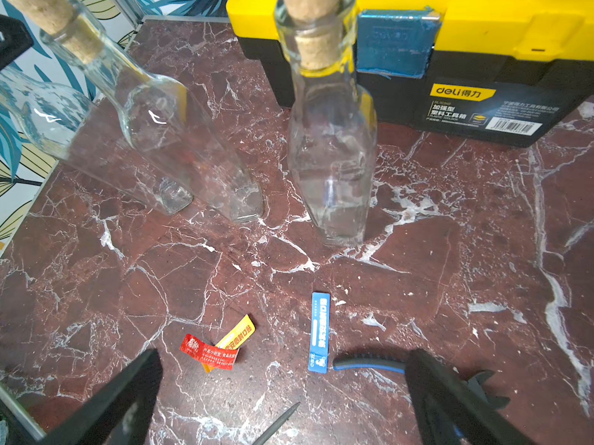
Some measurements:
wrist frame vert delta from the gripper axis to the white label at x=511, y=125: up: 2.0 in
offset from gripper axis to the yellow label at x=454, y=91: right: 7.0 in and up: 3.2 in
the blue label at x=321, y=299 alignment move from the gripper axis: right: 1.8 in and down: 5.0 in
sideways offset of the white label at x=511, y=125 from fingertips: right: 9.7 in
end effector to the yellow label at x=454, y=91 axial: 8.9 in
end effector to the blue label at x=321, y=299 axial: 6.7 in
